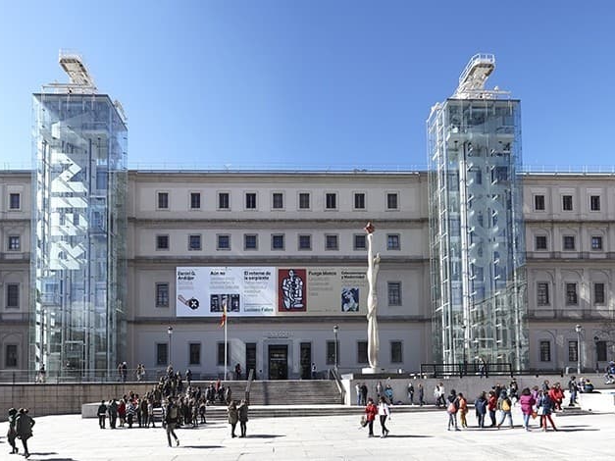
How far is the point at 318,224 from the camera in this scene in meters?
63.1

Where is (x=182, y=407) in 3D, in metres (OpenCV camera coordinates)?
(-4.81, 6.83, 35.50)

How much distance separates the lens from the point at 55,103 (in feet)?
194

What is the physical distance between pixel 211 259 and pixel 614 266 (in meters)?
28.4

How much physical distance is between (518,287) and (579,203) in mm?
10268

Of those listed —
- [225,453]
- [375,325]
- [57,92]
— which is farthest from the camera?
[57,92]

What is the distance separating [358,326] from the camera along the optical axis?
62502mm

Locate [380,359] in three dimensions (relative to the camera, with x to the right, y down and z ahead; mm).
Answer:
(4921, 8745, 62378)

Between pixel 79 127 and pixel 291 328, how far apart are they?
1922 cm

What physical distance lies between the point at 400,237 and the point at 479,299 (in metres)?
7.48

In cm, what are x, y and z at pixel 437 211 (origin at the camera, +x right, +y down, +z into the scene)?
(880, -129, 6207)

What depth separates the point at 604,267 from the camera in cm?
6520

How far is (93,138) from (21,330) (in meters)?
13.8

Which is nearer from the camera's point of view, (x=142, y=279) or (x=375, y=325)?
(x=375, y=325)

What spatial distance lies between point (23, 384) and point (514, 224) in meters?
31.8

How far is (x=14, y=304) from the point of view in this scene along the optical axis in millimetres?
61833

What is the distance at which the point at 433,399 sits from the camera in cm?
4600

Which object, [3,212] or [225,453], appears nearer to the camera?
[225,453]

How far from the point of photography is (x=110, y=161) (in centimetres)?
5977

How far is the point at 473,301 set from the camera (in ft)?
195

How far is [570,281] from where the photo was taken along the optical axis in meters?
64.9

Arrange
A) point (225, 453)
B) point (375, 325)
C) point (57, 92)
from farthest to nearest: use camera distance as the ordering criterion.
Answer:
1. point (57, 92)
2. point (375, 325)
3. point (225, 453)
